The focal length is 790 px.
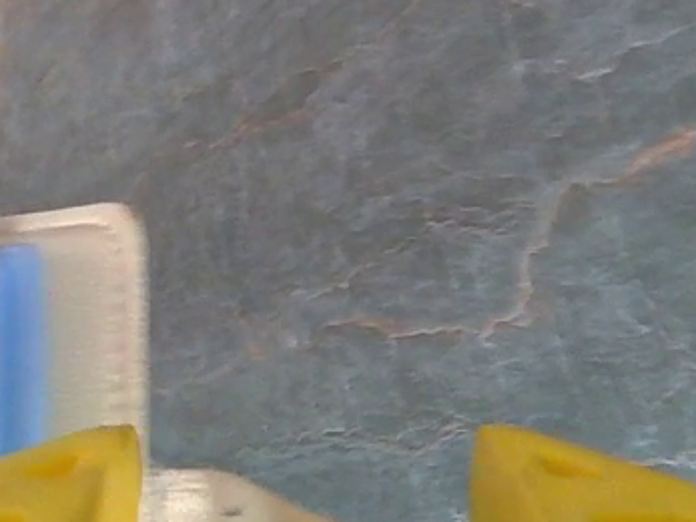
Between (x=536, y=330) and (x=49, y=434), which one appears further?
(x=536, y=330)

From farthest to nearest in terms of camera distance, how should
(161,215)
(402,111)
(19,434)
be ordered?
1. (161,215)
2. (402,111)
3. (19,434)

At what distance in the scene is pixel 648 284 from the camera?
224 millimetres

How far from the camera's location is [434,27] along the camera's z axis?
0.275m

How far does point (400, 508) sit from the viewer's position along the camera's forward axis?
29.3cm

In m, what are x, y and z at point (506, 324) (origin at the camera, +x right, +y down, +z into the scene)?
(0.050, 0.020, 0.258)

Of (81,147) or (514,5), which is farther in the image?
(81,147)

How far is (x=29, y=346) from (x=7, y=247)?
1.4 centimetres

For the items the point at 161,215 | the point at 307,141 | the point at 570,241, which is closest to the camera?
the point at 570,241

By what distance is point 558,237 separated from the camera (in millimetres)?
243

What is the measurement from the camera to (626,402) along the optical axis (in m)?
0.230

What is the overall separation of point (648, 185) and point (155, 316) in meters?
0.272

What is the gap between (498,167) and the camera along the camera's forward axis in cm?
25.8

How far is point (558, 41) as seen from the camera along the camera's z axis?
0.787 feet

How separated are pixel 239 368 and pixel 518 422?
0.482ft

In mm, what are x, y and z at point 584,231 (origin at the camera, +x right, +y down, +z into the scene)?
(70, -9, 237)

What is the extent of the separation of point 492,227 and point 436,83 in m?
0.056

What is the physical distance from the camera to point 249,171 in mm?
354

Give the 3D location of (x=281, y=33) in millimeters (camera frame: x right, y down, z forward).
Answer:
(-29, -100, 336)

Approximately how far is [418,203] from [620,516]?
211 mm

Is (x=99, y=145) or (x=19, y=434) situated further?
(x=99, y=145)

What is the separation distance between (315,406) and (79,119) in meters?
0.268

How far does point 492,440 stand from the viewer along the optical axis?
0.089m
